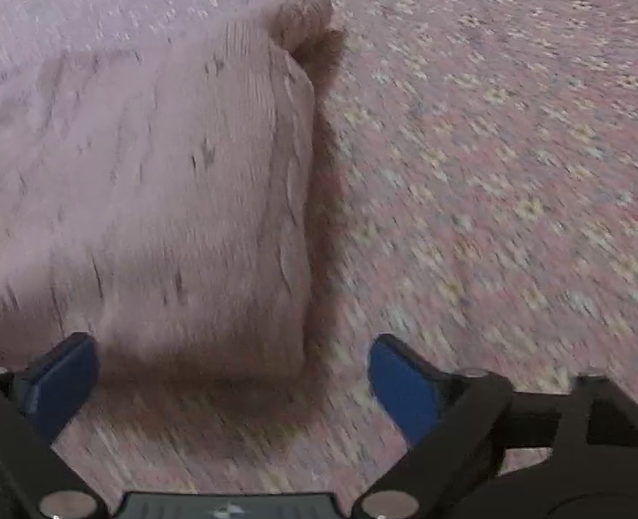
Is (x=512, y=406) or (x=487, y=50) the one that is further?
(x=487, y=50)

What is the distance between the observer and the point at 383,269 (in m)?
0.26

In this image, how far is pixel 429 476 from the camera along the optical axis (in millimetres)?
68

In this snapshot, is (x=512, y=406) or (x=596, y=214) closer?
(x=512, y=406)

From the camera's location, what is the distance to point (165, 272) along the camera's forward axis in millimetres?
214

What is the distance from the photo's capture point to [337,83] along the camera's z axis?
13.00 inches

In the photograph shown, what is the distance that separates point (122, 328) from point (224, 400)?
0.216 feet

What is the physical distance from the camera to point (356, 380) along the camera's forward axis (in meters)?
0.24

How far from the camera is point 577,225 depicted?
250 mm

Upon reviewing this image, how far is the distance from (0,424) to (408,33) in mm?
338

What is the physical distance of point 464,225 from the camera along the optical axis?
26.5 cm

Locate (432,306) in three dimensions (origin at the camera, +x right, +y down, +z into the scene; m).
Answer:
(0.053, 0.022, 0.249)

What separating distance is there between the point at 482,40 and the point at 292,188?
18.1 cm

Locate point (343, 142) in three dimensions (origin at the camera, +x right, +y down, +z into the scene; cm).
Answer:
(1.4, -6.5, 30.3)

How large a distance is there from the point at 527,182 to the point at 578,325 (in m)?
0.08

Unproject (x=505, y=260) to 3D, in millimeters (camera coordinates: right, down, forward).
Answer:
(90, 1, 252)

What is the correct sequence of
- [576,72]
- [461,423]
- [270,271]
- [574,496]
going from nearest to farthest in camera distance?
[574,496], [461,423], [270,271], [576,72]

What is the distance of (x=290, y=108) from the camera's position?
0.854 ft

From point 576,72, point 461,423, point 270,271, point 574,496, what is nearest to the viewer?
point 574,496

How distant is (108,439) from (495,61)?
0.31 metres

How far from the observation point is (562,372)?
0.711 feet

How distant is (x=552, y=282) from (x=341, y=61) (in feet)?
0.64
